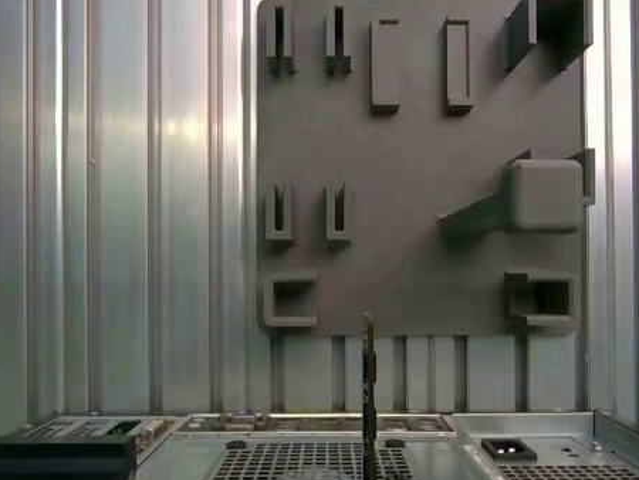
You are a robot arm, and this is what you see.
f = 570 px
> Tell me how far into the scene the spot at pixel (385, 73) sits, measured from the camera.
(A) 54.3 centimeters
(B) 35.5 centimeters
B
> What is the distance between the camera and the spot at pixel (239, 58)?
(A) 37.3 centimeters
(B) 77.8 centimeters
A
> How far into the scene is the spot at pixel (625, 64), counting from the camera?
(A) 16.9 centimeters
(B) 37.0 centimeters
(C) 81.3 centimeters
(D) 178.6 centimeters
B
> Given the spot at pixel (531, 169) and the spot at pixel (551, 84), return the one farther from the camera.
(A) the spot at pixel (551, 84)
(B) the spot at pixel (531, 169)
A
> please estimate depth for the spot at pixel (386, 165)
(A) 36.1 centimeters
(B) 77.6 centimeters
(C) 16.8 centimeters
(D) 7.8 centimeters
A
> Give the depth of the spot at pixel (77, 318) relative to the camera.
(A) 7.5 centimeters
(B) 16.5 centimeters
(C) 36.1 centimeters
C
